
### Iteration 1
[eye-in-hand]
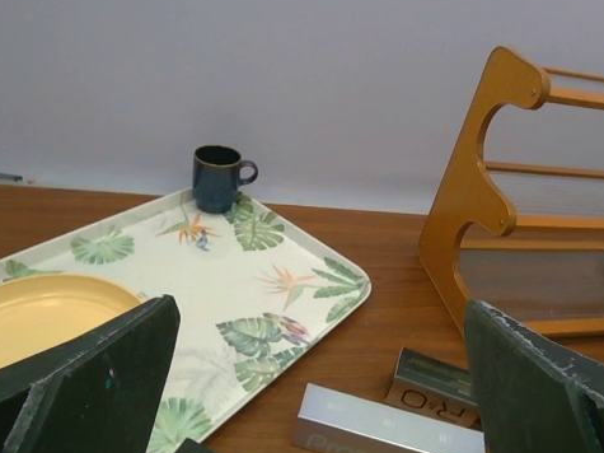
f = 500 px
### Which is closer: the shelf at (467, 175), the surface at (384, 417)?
The surface at (384, 417).

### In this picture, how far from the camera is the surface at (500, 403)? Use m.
About 0.109 m.


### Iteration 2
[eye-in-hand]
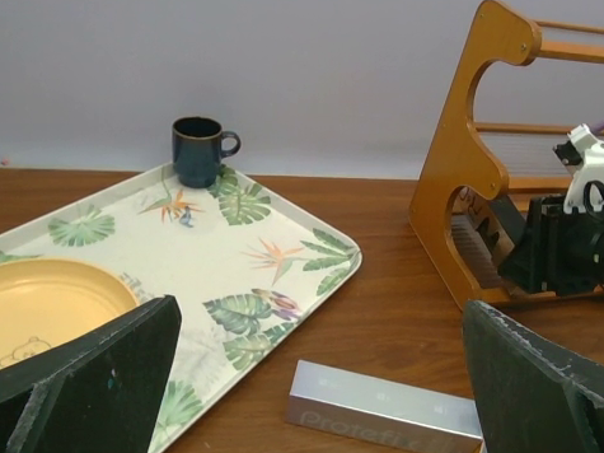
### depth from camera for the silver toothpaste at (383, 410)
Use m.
About 0.416 m.

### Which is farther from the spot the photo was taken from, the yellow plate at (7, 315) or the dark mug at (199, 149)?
The dark mug.

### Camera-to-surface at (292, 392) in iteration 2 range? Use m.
About 0.421 m.

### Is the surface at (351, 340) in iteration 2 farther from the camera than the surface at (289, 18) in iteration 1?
No.


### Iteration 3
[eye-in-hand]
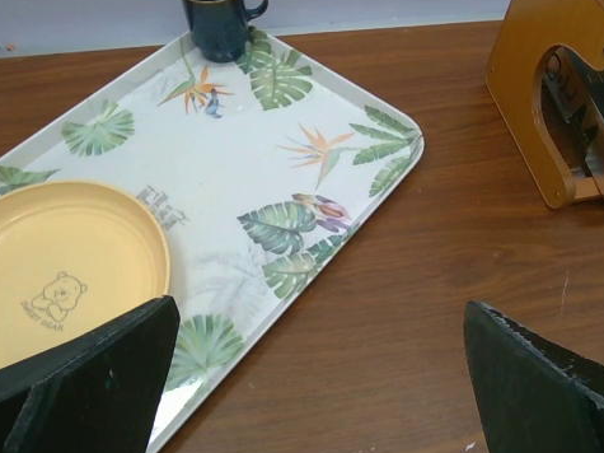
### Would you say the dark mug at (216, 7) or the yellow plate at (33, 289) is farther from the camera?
The dark mug.

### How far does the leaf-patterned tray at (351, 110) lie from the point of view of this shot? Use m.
About 0.525 m.

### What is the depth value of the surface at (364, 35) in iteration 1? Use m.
About 0.659 m.

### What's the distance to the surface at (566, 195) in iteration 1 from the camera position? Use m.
About 0.624 m.

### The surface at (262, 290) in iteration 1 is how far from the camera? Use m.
About 0.597 m.

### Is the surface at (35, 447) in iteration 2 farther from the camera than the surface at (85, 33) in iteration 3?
No.

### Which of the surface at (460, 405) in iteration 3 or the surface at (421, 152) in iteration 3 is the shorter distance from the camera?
The surface at (460, 405) in iteration 3.

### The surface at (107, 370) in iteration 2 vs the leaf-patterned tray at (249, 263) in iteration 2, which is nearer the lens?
The surface at (107, 370) in iteration 2.

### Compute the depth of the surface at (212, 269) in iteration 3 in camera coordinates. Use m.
About 0.434 m.

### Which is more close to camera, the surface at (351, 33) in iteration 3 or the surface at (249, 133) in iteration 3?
The surface at (249, 133) in iteration 3.

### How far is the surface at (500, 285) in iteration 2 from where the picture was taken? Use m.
About 0.577 m.

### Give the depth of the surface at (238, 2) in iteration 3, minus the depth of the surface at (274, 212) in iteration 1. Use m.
-0.193 m.

